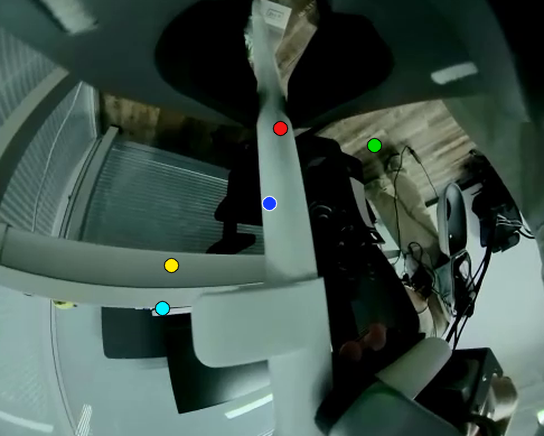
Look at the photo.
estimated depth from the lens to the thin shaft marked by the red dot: 9 cm
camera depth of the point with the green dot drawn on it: 101 cm
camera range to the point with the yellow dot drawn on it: 20 cm
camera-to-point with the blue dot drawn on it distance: 8 cm
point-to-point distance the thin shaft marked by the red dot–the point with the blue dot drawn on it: 5 cm
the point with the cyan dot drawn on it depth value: 48 cm
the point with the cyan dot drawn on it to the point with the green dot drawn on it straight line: 145 cm
